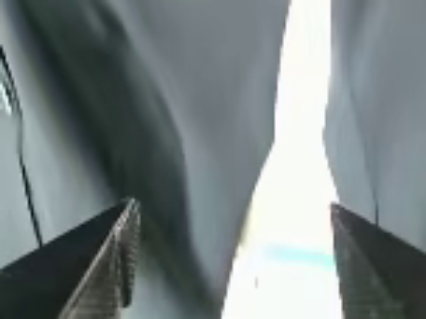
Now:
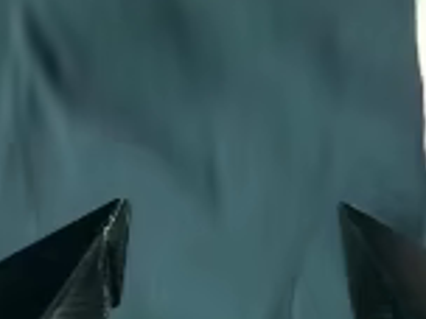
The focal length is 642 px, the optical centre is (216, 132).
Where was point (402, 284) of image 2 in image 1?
on the gripper
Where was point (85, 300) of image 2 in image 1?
on the gripper
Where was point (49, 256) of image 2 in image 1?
on the gripper
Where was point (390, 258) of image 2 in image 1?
on the gripper
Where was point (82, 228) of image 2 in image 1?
on the gripper
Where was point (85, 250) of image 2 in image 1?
on the gripper
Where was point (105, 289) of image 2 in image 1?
on the gripper
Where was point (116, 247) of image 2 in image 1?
on the gripper
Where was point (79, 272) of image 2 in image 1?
on the gripper
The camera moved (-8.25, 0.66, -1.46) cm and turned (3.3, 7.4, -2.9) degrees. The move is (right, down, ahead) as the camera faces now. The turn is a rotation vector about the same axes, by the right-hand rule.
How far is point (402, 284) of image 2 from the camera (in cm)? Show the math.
In image 1: it moves with the camera, so can't triangulate
Depth: about 12.3 cm
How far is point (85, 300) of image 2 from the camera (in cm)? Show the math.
In image 1: it moves with the camera, so can't triangulate
Depth: about 13.2 cm
